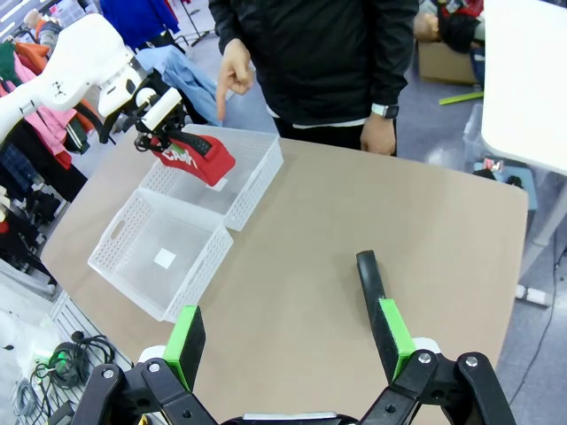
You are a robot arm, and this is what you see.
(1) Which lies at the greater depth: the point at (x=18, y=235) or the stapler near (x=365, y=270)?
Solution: The point at (x=18, y=235) is farther.
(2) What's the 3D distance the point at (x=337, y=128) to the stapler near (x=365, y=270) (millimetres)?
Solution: Close to 493 millimetres.
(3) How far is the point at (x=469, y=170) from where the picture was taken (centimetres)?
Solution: That's 155.6 centimetres.
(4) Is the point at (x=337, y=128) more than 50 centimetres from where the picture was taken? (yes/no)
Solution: yes
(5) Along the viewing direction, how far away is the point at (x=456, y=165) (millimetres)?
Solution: 1609 millimetres, roughly.
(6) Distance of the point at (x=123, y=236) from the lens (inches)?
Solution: 27.3 inches or so.
